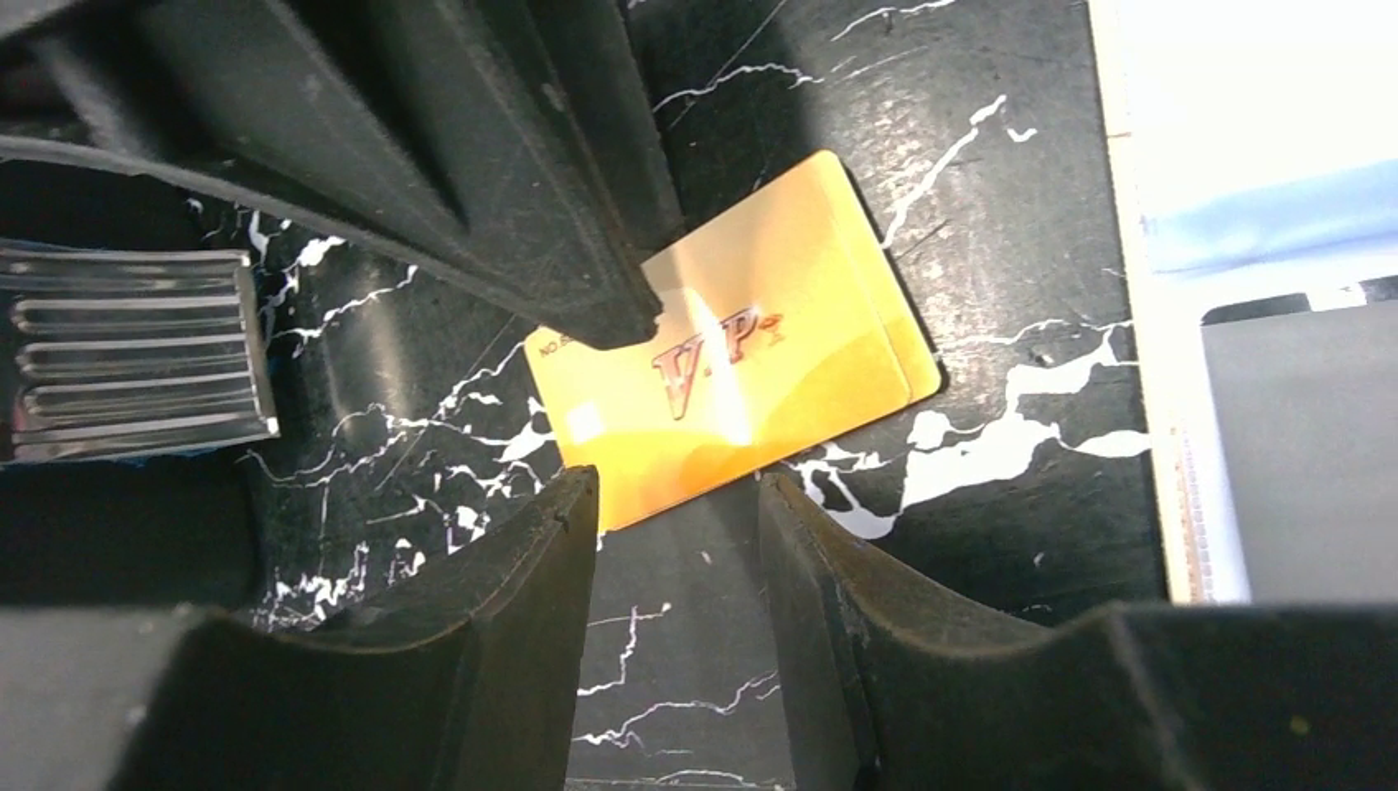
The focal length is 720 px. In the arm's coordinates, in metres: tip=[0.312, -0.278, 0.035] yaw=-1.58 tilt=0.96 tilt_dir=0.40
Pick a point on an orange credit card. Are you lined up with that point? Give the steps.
Orange credit card: pixel (742, 371)
Going straight down, the gripper lands at: (708, 478)
Gap right in the image ≈ 0.009 m
Gap up in the image ≈ 0.024 m
Image right, in the arm's axes = (cos(yaw), sin(yaw)) = (cos(-1.58), sin(-1.58)) = (-0.009, -1.000)
Image up, in the arm's axes = (-sin(yaw), cos(yaw)) = (1.000, -0.009)
Move = gap right × image right + gap up × image up = 0.009 × (-0.009, -1.000) + 0.024 × (1.000, -0.009) = (0.024, -0.009) m
New position = tip + move = (0.312, -0.278) + (0.024, -0.009) = (0.336, -0.287) m
Length of the move = √(0.024² + (-0.009)²) = 0.026 m
Lined up (within 0.02 m)? 0.026 ≥ 0.02, so no
